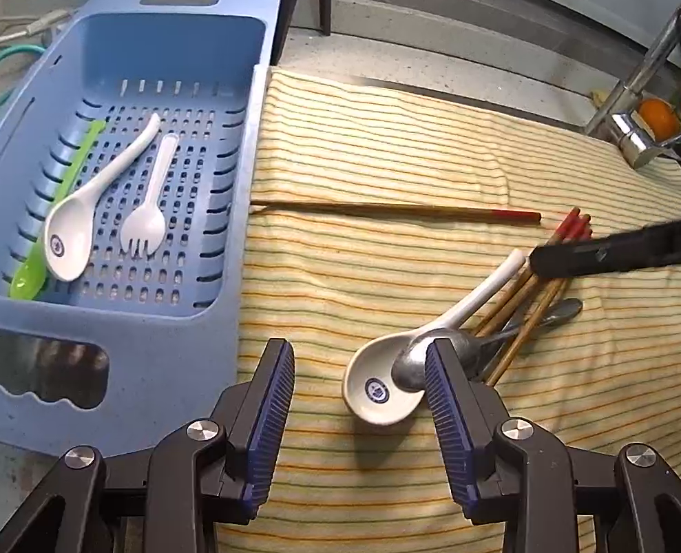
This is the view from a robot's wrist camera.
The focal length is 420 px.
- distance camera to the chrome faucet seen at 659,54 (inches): 12
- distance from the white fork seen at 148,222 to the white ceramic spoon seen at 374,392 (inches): 7
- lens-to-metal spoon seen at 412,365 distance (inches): 8
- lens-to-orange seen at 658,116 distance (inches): 19
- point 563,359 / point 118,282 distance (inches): 11
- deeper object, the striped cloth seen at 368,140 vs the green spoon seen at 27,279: striped cloth
